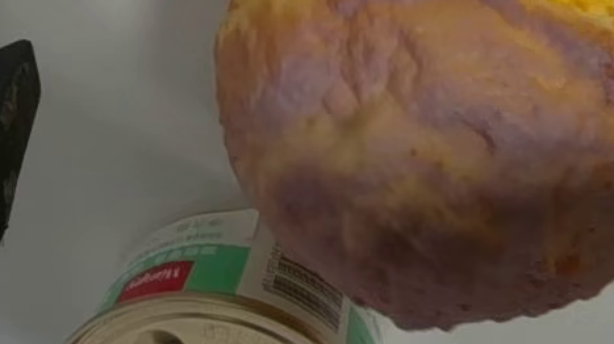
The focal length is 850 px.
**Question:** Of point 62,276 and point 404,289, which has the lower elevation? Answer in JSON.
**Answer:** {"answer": "point 62,276"}

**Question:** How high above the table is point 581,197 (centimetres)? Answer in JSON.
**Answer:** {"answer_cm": 5.7}

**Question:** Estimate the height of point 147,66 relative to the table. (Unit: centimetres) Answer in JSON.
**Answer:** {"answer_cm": 0.0}

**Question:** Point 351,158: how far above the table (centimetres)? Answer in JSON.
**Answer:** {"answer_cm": 6.1}

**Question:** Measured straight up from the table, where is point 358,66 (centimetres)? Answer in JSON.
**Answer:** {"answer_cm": 5.9}

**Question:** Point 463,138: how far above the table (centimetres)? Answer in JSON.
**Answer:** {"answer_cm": 5.9}

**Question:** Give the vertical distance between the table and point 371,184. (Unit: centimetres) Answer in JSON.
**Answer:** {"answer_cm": 6.1}

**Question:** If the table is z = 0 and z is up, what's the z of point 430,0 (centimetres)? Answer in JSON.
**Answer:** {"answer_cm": 5.6}

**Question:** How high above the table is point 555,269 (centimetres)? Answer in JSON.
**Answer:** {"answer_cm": 5.7}

